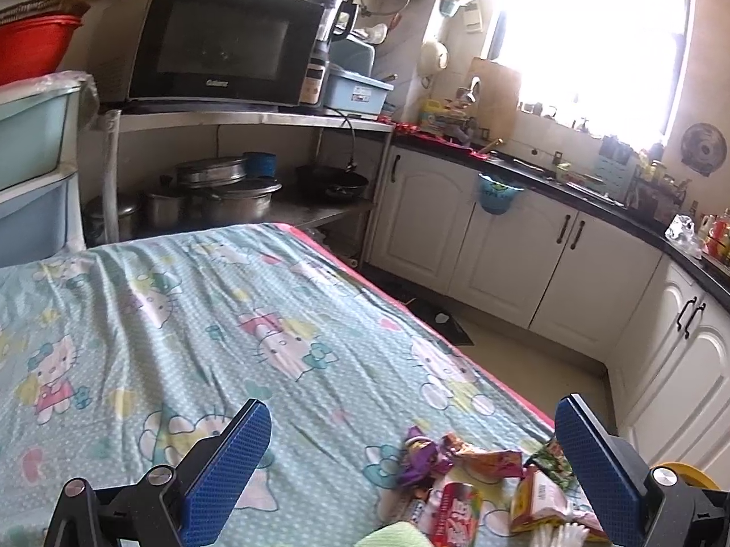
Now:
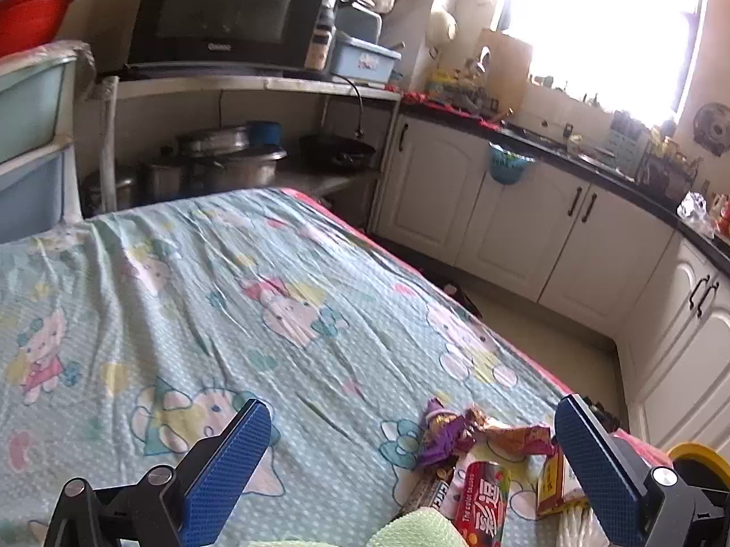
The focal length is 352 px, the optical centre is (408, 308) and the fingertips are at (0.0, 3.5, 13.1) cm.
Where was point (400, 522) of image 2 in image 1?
[377, 534]
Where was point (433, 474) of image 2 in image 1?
[411, 494]
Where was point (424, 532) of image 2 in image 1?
[399, 542]
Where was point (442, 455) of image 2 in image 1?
[419, 476]
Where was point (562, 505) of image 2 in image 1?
[532, 523]
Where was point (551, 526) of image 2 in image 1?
[523, 542]
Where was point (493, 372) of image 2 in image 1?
[472, 402]
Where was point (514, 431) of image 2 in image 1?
[488, 456]
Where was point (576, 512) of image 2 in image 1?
[545, 529]
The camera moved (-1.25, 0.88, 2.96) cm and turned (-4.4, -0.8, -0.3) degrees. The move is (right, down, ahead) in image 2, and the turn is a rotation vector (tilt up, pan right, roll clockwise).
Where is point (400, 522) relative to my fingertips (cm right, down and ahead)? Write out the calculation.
In image 1: (377, 534)
Lens distortion: too large to triangulate
Depth: about 16.5 cm
Right of the camera: about -0.4 cm
Down from the camera: about 11.6 cm
Offset = (right, down, depth) - fingertips = (-0.4, 11.6, 16.5) - (0.0, 3.5, 13.1) = (-0.4, 8.1, 3.4) cm
Between the fingers? no
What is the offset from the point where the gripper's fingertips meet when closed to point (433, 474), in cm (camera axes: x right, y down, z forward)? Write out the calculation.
In image 1: (411, 494)
Lens distortion: too large to triangulate
Depth: about 22.9 cm
Right of the camera: about 1.8 cm
Down from the camera: about 11.8 cm
Offset = (right, down, depth) - fingertips = (1.8, 11.8, 22.9) - (0.0, 3.5, 13.1) = (1.8, 8.3, 9.8) cm
Between the fingers? no
